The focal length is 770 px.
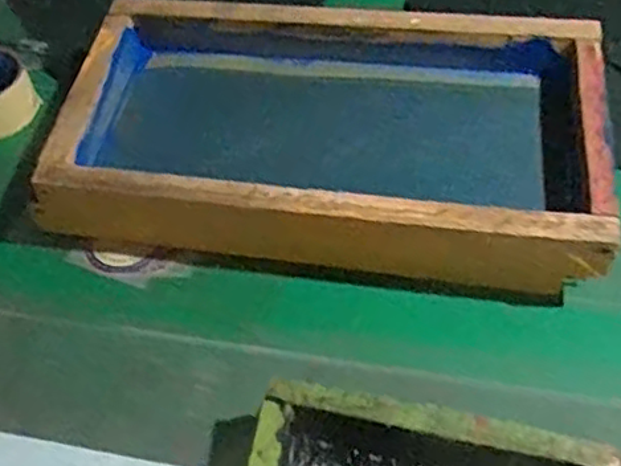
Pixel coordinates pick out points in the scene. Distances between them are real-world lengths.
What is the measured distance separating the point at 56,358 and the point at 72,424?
6.2 cm

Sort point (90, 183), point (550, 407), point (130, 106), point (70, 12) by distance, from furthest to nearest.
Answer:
point (70, 12), point (130, 106), point (90, 183), point (550, 407)

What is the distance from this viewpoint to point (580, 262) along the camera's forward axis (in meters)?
0.583

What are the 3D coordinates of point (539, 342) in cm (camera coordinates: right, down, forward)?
(18.9, 9.1, 65.2)

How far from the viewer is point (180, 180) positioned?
24.07 inches

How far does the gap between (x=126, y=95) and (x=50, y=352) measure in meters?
0.249

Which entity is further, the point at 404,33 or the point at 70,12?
the point at 70,12

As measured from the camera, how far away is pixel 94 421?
0.591m

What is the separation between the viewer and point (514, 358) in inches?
25.67

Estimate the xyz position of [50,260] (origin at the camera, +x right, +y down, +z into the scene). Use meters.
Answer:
(-0.230, 0.024, 0.673)

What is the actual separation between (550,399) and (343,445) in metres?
0.153

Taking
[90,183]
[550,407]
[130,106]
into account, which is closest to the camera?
[550,407]

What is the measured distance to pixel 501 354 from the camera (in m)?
0.653

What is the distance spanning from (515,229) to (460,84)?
0.640 ft

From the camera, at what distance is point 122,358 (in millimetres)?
615

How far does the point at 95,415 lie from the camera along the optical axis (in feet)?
1.948

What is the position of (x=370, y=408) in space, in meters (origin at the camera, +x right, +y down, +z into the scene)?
(0.039, 0.115, 0.508)

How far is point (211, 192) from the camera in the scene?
0.598 metres

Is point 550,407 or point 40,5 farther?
point 40,5

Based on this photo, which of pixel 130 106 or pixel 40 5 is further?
pixel 40 5

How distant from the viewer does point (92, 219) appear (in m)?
0.667

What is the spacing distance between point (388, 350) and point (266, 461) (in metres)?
0.202

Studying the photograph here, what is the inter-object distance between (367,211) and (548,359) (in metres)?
0.205
